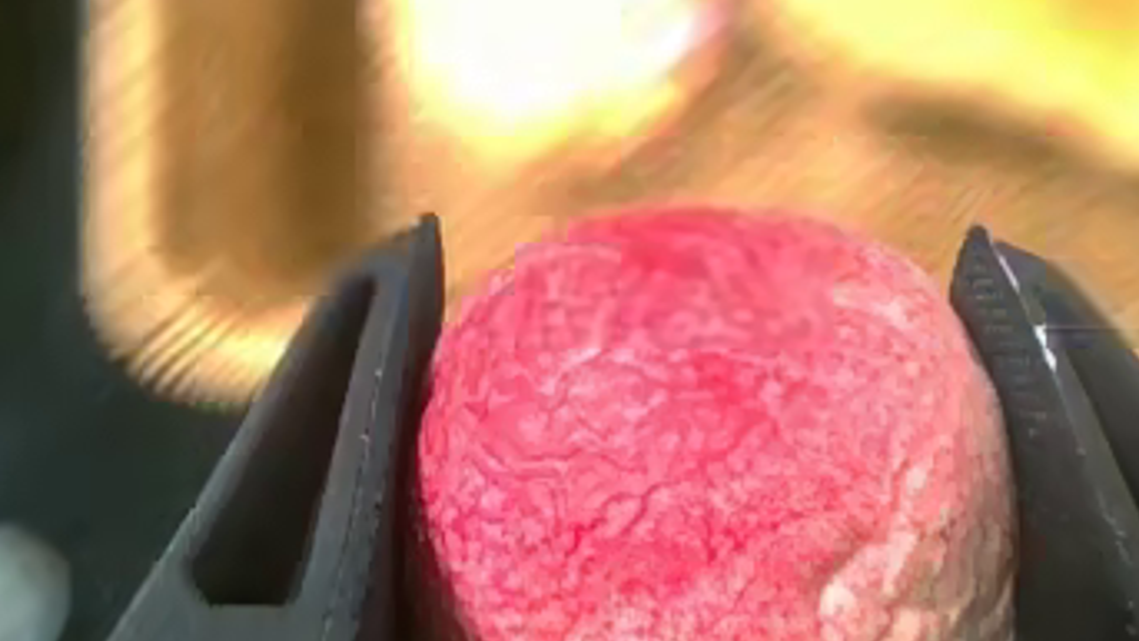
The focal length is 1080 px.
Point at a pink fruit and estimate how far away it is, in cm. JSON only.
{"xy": [712, 559], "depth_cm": 9.1}
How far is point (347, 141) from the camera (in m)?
0.252
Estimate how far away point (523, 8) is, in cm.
20.3
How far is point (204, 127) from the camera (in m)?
0.210
